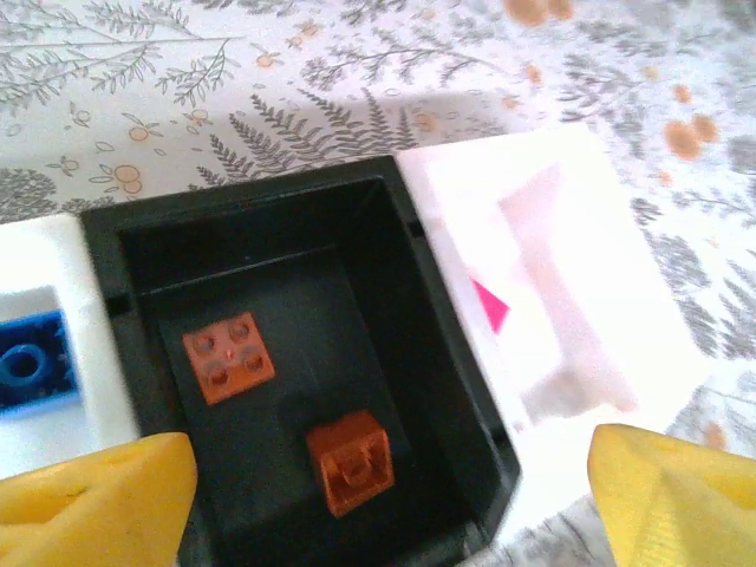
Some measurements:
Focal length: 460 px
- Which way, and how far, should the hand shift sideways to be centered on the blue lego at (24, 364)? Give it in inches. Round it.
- 5 inches to the left
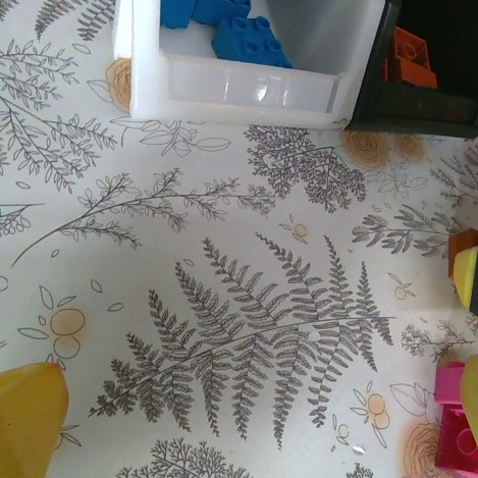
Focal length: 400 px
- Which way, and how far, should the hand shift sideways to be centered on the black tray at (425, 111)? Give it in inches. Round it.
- 4 inches to the right
